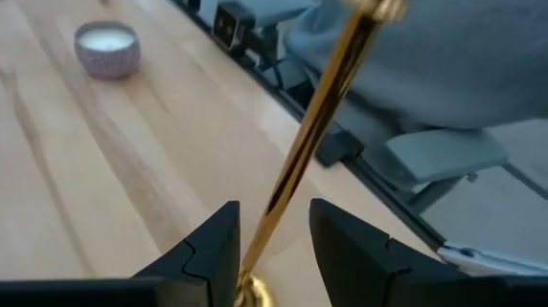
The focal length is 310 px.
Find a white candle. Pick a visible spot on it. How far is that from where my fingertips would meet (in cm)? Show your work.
Where the fingertips would meet: at (272, 210), depth ≈ 11.0 cm
White candle: at (102, 38), depth ≈ 31.6 cm
Forward = object depth - fingertip depth = 31.6 - 11.0 = 20.6 cm
Right of the fingertips ≈ -15.6 cm
Down from the fingertips ≈ -14.0 cm
Total distance = √(forward² + right² + down²) = √(20.6² + (-15.6)² + (-14.0)²) = 29.4 cm
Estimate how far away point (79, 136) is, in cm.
26.8
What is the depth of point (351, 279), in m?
0.074
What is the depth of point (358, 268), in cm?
7.0
